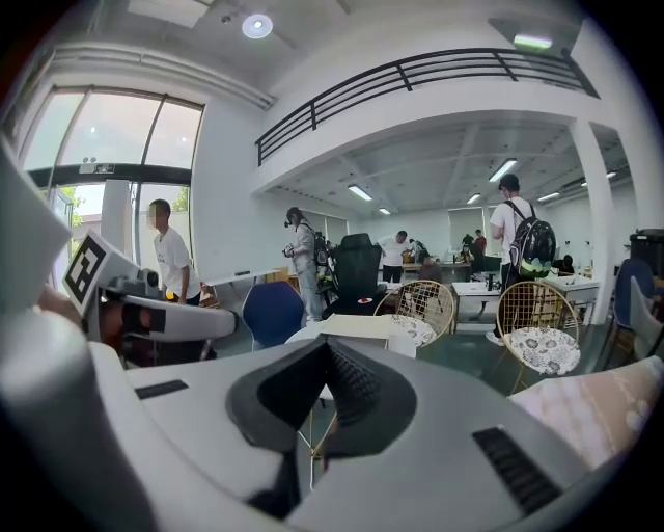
Q: Which sits closer to the camera, the surface at (270, 133) or the box at (358, 329), in this frame? Tell me briefly.
A: The closer one is the box at (358, 329).
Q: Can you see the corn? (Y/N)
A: N.
